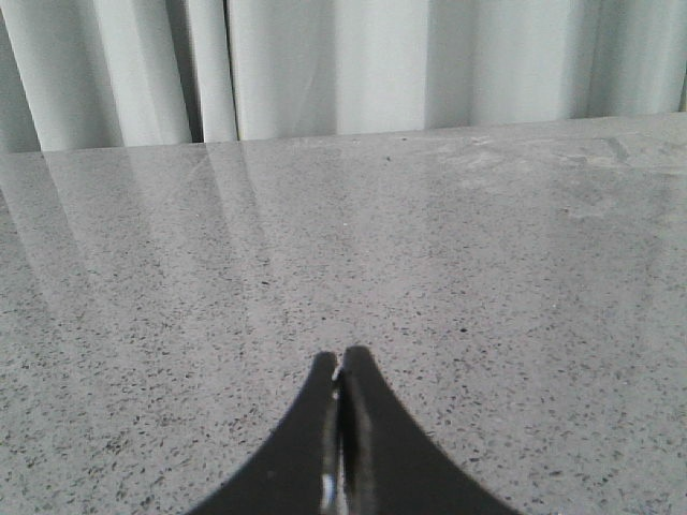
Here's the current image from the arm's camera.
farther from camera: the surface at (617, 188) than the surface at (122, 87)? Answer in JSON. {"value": false}
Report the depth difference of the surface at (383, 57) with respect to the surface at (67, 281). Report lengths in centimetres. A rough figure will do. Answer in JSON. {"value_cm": 26}
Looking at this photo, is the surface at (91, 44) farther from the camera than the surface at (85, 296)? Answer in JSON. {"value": true}
